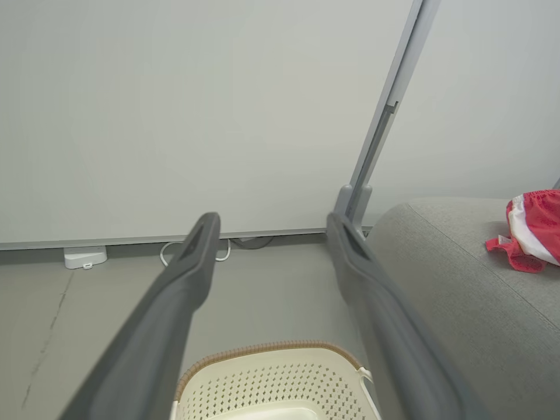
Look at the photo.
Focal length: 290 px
Input: Estimate the camera's range to the spot at pixel 181,153. Answer in centimetres.
Output: 65.1
Input: Give me the range from the camera to the spot at pixel 55,214. Answer in centimetres.
Output: 63.0
Input: What's the length of the vector from the spot at pixel 152,167 to the spot at pixel 373,27, in centimetres?
Output: 60.7
Input: What's the depth to the spot at pixel 287,160, in centimetres?
Output: 75.5
